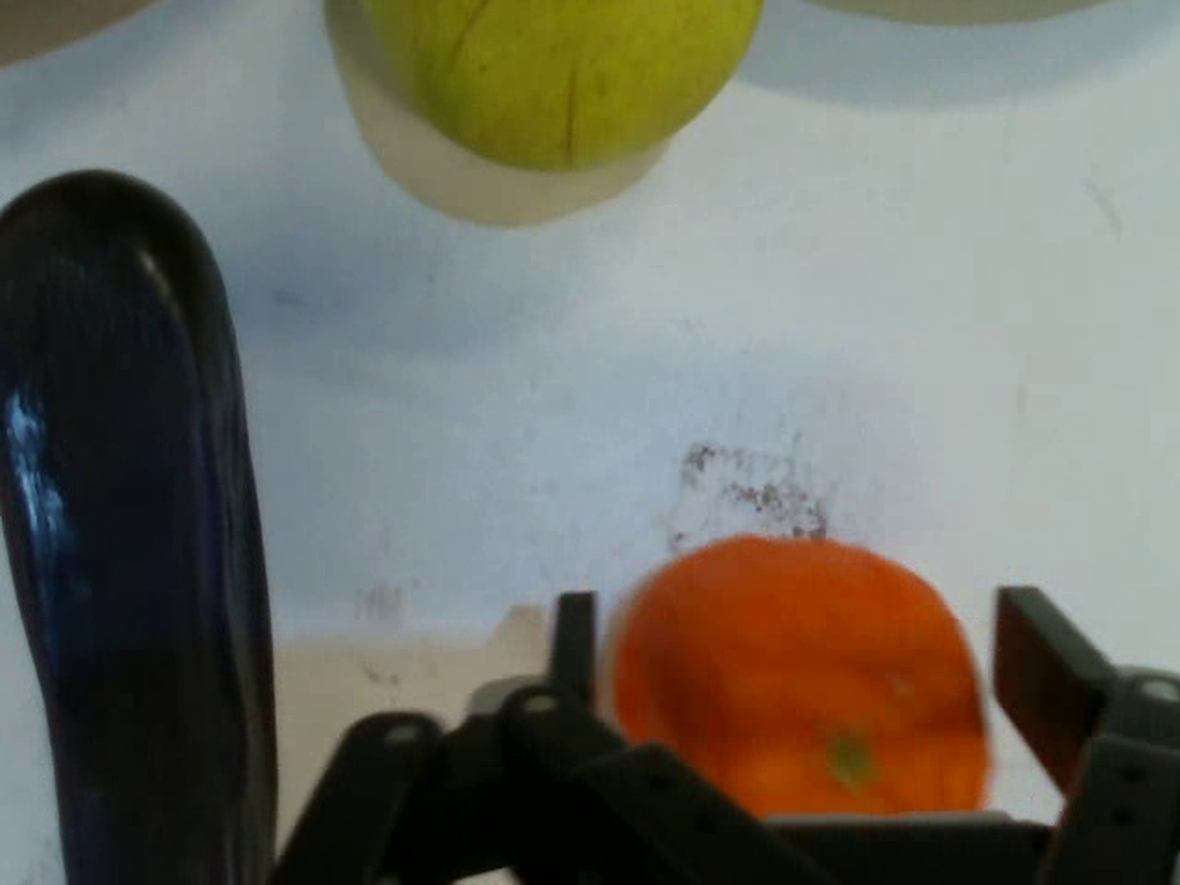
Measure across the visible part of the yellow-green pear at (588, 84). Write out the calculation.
Real size ~ 5.8 cm
Edge pixels: (402, 84), (721, 84)
Size in the image = 721 - 402 = 319 px
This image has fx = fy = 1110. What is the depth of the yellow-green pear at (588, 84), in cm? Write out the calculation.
Distance = focal length * real size / size in the image = 1110 * 5.8 / 319 = 20.2 cm
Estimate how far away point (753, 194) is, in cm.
24.3
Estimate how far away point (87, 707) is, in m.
0.188
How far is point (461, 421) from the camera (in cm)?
23.1
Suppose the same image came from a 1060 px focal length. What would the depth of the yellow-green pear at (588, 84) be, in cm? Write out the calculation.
Distance = focal length * real size / size in the image = 1060 * 5.8 / 319 = 19.3 cm
